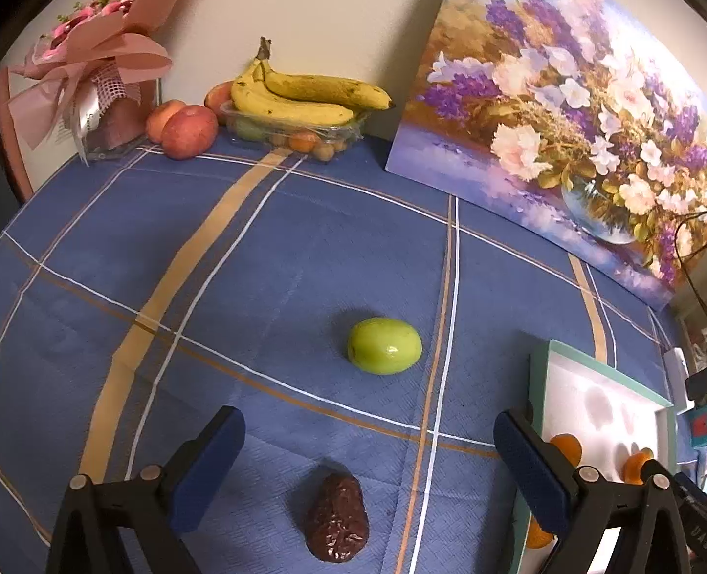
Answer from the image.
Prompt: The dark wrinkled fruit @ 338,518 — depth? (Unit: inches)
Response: approx. 4.8 in

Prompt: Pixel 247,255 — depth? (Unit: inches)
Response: approx. 9.6 in

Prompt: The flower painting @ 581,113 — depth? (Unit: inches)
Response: approx. 9.5 in

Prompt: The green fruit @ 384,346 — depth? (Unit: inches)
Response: approx. 7.3 in

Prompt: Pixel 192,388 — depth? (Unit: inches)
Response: approx. 6.8 in

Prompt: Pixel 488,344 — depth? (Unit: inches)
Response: approx. 9.3 in

